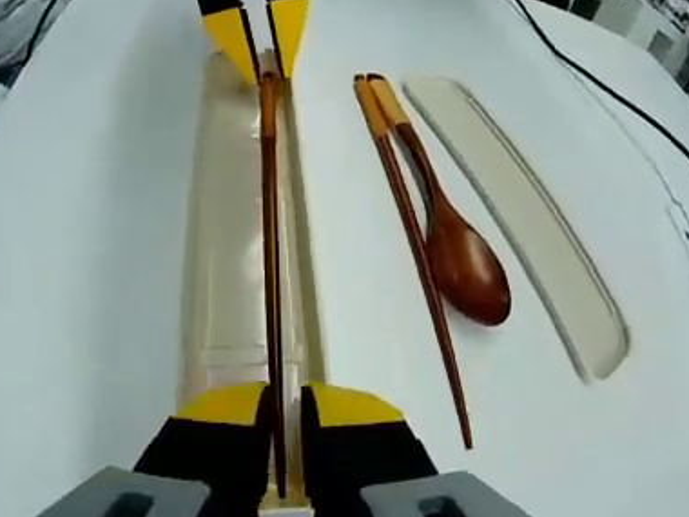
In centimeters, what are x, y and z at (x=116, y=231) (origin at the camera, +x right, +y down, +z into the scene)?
(-10.7, -1.1, 15.8)

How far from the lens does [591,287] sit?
205mm

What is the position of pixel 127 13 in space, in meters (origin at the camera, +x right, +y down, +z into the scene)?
(-0.189, -0.217, 0.249)

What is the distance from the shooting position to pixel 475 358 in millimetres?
168

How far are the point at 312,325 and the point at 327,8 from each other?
298 mm

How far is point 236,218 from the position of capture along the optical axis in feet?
0.576

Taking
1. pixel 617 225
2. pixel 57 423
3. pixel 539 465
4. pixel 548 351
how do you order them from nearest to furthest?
pixel 57 423
pixel 539 465
pixel 548 351
pixel 617 225

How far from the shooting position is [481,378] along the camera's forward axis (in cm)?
16.4

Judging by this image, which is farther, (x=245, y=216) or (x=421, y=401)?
(x=245, y=216)

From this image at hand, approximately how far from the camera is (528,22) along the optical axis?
41.7 cm

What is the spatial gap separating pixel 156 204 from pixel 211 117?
6.8 cm

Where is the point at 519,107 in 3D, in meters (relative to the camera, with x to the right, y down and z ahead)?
(0.152, -0.120, 0.282)

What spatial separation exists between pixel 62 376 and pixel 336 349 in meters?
0.117

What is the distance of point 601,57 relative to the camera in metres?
0.441

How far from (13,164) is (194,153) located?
0.118 m

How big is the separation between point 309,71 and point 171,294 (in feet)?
0.594

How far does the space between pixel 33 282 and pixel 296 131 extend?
161 mm

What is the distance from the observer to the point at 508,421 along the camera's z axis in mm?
156

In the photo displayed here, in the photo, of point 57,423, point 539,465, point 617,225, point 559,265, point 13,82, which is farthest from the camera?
point 13,82

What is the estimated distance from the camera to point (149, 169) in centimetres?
17.8

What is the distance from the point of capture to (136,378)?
0.131 meters

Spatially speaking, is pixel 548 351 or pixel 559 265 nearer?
pixel 548 351

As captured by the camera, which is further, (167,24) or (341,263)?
(167,24)
